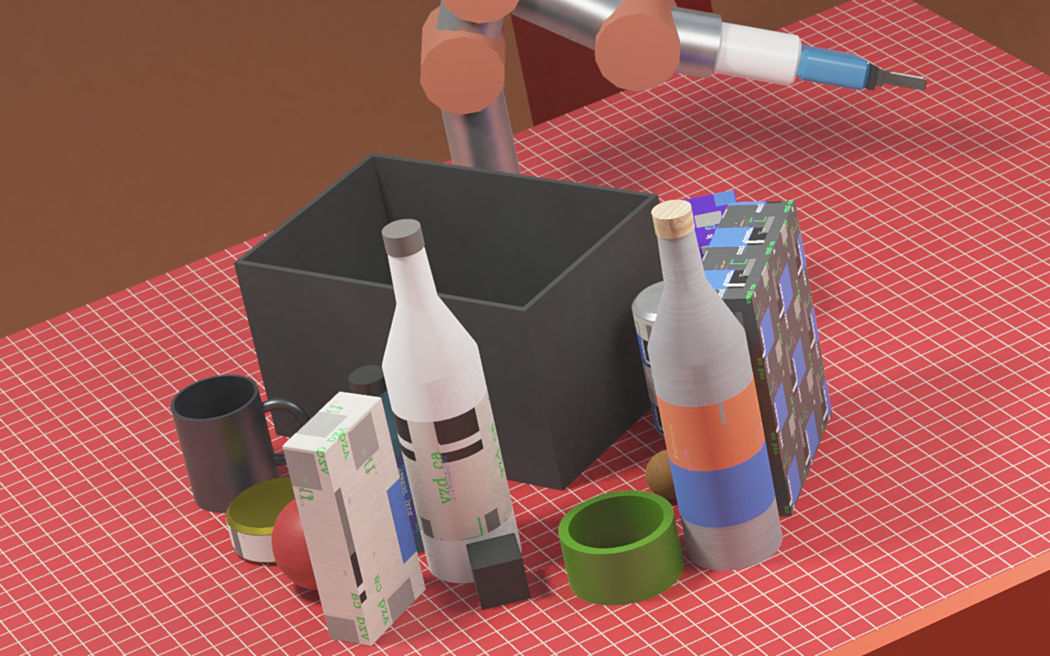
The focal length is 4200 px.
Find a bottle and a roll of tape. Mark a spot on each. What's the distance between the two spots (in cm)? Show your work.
Bottle: at (709, 409), depth ≈ 320.4 cm
Roll of tape: at (621, 548), depth ≈ 324.0 cm
Offset across the image ≈ 12.6 cm
Depth offset = 324.0 - 320.4 = 3.6 cm
Straight-line distance = sqrt(offset across the image^2 + depth offset^2) = sqrt(12.6^2 + 3.6^2) = 13.1 cm
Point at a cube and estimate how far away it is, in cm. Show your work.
Position in the image: (498, 571)
Edges: (490, 539), (506, 603)
Size in the image = sqrt((506 - 490)^2 + (603 - 539)^2) = 66 px
True size ≈ 5.2 cm
Distance = focal length * true size / size in the image = 4200 * 5.2 / 66 = 330.9 cm
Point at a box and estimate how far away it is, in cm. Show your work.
Position in the image: (354, 517)
Edges: (327, 403), (381, 634)
Size in the image = sqrt((381 - 327)^2 + (634 - 403)^2) = 237 px
True size ≈ 18.9 cm
Distance = focal length * true size / size in the image = 4200 * 18.9 / 237 = 334.9 cm
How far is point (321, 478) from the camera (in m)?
3.206
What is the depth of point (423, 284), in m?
3.229
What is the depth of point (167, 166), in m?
5.829
